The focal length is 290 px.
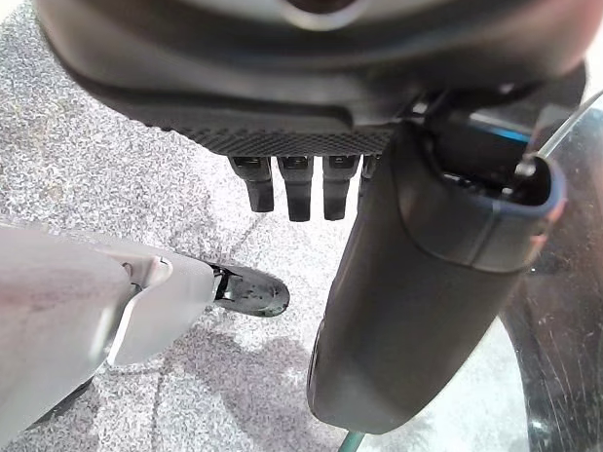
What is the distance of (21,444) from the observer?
0.384m

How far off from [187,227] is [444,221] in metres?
0.476

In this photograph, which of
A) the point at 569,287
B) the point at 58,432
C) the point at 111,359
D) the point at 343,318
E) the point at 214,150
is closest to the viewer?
the point at 343,318

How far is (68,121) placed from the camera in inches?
18.63

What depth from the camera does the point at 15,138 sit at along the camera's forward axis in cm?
45.2

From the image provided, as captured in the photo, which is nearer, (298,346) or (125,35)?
(125,35)

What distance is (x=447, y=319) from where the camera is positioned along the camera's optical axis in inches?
2.30

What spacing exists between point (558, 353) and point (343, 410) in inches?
7.71

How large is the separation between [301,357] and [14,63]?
0.646m

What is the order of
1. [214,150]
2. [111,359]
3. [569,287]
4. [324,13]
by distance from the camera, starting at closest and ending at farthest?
[324,13] → [214,150] → [111,359] → [569,287]

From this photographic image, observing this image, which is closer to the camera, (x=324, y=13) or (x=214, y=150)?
(x=324, y=13)

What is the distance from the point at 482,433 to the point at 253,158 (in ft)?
2.194

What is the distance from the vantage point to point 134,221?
46.5 centimetres

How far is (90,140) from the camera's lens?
0.474 m

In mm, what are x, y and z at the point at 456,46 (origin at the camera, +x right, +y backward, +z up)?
(23, -44, 26)

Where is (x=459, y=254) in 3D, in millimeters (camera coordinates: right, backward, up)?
(28, -51, -5)

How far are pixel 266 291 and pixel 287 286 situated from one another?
0.044 metres

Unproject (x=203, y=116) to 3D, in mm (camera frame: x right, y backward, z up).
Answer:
(-20, -64, 23)

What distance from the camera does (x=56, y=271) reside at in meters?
0.122

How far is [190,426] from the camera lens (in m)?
0.433

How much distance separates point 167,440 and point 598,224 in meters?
0.567

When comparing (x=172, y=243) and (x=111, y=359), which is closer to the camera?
(x=111, y=359)

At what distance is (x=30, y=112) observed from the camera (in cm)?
46.5
